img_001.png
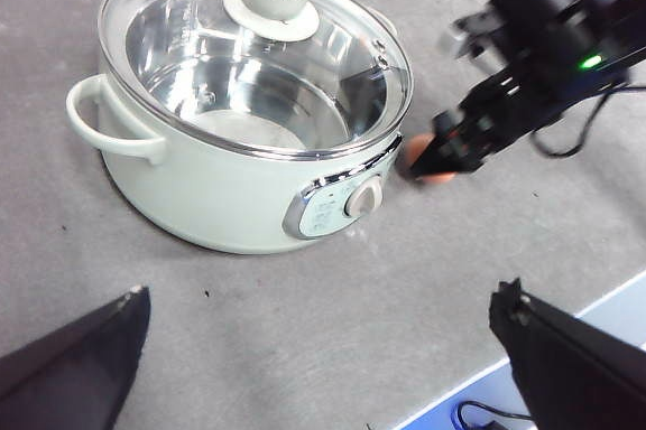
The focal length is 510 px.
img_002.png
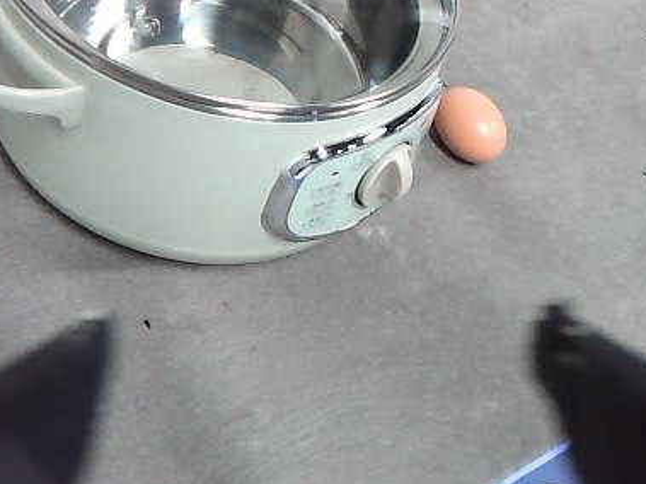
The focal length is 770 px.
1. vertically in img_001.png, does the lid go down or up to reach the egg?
down
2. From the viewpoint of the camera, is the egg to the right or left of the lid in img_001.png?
right
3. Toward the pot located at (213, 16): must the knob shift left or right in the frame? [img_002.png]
left
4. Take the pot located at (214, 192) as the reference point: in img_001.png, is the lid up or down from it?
up
